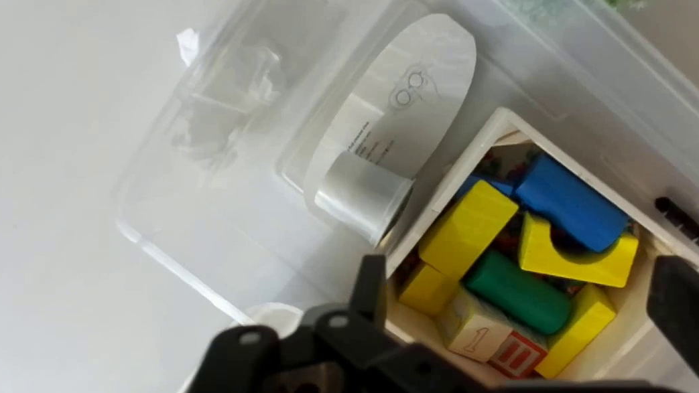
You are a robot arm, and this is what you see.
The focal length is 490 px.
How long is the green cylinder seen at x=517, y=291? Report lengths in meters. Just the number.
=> 0.066
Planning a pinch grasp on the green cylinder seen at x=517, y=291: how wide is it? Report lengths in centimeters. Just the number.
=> 2.9
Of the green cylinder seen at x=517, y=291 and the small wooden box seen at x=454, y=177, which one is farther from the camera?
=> green cylinder
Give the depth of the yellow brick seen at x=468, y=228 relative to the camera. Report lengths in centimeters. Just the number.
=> 28.8
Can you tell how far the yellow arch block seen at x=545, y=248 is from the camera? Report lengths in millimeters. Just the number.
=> 284
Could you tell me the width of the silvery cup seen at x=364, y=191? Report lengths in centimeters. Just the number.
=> 4.7
